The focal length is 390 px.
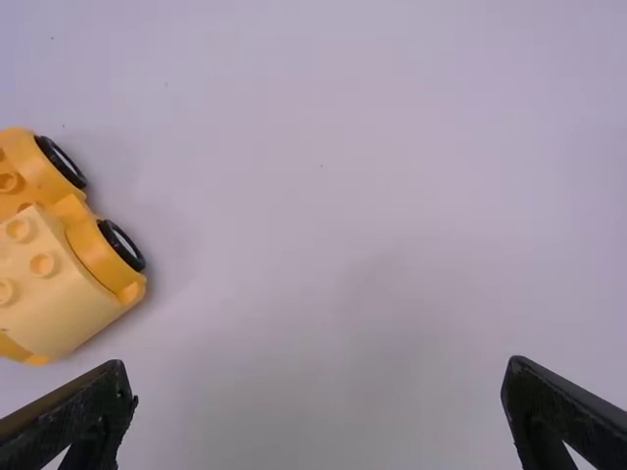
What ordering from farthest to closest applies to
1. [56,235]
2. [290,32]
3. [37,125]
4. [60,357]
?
[290,32] > [37,125] > [60,357] > [56,235]

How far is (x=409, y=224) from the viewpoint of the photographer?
0.195 meters

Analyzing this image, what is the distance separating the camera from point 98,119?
0.192m

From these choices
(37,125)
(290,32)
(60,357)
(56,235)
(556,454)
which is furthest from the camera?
(290,32)

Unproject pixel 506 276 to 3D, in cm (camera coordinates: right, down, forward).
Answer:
(9.7, 1.9, 19.4)

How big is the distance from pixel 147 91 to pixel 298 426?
18.0cm

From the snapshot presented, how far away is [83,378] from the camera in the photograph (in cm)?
8.1

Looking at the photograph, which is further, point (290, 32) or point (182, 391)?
point (290, 32)

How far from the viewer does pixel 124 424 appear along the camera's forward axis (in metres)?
0.094

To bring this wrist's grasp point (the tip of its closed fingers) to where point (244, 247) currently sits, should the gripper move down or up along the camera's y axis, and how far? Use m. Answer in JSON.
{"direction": "up", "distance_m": 0.031}

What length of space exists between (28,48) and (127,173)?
0.087 metres

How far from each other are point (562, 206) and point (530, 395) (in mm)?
158

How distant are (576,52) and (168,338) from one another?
278 mm

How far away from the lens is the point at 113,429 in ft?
0.287

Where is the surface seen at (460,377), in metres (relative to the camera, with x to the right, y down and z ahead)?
(0.069, 0.065, 0.181)

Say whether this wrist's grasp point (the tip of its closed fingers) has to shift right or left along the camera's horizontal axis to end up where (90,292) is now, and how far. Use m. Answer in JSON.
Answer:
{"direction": "left", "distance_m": 0.085}

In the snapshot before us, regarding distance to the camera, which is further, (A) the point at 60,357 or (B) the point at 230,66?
(B) the point at 230,66

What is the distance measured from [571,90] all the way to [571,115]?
0.052 ft

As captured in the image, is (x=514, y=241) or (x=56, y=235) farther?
(x=514, y=241)

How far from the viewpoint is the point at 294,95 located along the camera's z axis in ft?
0.669

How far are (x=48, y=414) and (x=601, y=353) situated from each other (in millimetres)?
227

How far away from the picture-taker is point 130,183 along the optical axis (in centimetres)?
18.6

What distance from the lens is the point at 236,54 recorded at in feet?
0.676

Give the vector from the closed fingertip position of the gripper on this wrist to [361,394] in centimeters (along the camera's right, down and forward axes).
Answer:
(2.1, 3.6, 8.1)

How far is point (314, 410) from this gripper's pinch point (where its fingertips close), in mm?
88

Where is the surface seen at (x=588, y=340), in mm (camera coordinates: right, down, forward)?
(137, 50, 190)

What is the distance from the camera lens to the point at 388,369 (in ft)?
0.587
